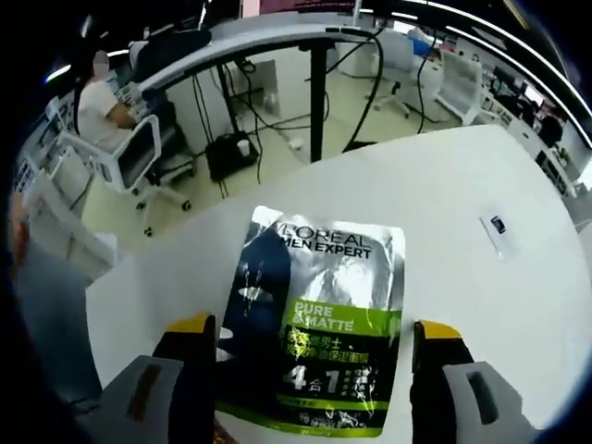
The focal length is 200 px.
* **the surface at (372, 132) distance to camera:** 5 ft.
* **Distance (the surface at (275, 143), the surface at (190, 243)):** 5 ft.
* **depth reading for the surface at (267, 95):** 4 ft.
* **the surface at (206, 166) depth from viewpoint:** 4 ft.
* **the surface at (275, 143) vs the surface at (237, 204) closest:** The surface at (237, 204).
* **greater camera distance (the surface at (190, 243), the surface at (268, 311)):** The surface at (190, 243).
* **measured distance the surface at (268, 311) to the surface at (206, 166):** 5 ft.
